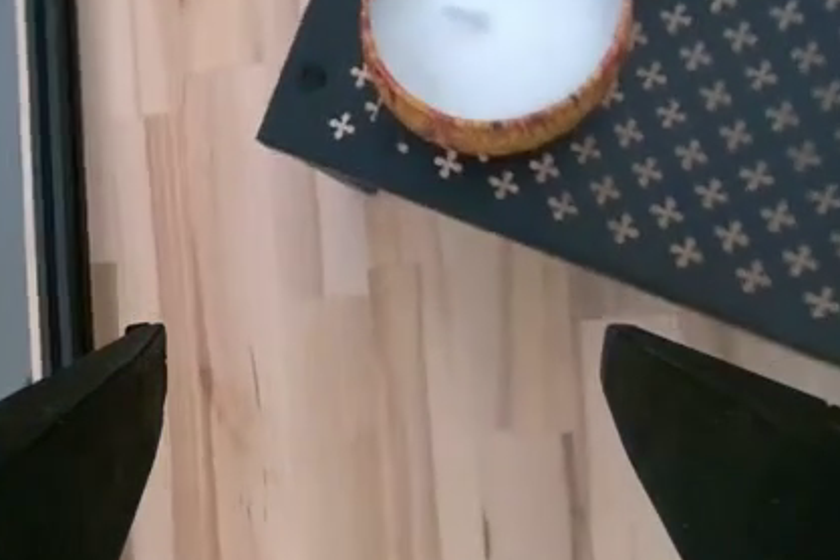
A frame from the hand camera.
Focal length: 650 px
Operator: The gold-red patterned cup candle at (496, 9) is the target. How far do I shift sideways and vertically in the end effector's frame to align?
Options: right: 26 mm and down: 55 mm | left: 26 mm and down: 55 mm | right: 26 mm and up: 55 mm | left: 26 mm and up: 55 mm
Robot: right: 26 mm and up: 55 mm
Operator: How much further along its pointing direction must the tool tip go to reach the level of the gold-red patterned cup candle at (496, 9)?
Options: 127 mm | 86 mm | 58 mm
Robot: 58 mm
